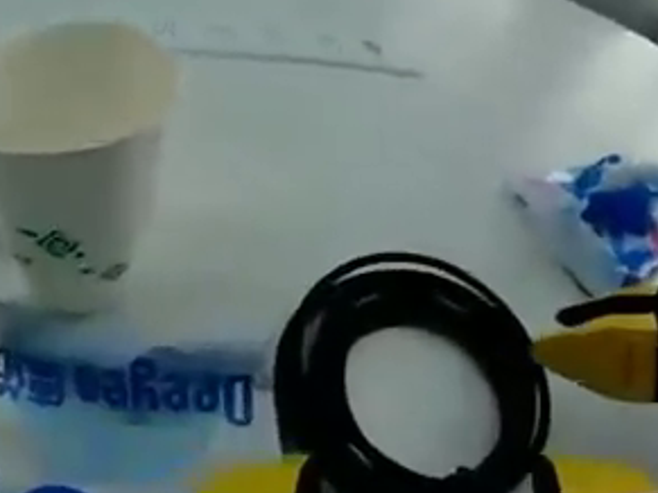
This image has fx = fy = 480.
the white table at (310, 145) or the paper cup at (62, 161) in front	The paper cup
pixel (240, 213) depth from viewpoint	22.2 cm
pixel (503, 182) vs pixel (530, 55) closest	Pixel (503, 182)
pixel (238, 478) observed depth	8.5 cm
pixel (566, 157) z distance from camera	34.4 cm
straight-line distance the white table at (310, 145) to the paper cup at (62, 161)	17.2 cm
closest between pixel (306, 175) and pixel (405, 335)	Pixel (405, 335)
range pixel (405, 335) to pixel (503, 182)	14.9 cm
